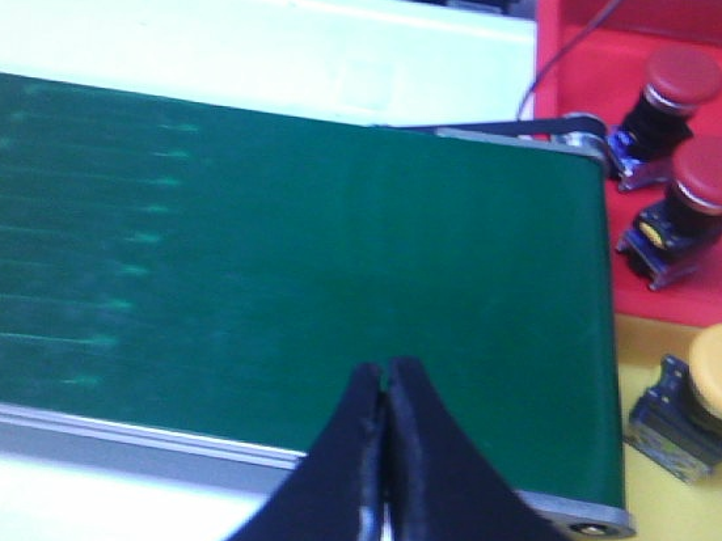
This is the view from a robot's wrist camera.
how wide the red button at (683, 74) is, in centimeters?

Roughly 3.6 cm.

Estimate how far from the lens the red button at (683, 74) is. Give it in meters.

Roughly 0.321 m.

